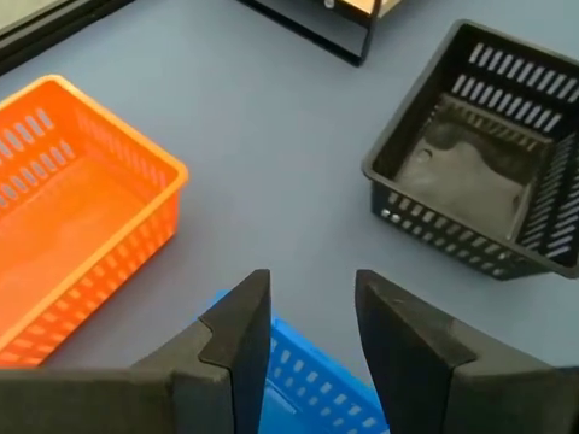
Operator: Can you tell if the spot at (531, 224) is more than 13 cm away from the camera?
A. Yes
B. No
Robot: A. Yes
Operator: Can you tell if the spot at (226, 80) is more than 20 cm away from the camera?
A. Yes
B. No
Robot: A. Yes
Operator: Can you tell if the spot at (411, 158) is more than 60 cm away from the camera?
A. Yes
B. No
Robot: B. No
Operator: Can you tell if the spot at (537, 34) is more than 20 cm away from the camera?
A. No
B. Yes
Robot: B. Yes
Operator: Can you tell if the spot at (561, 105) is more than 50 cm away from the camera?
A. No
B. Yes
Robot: A. No
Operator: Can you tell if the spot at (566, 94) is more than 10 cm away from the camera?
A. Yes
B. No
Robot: A. Yes
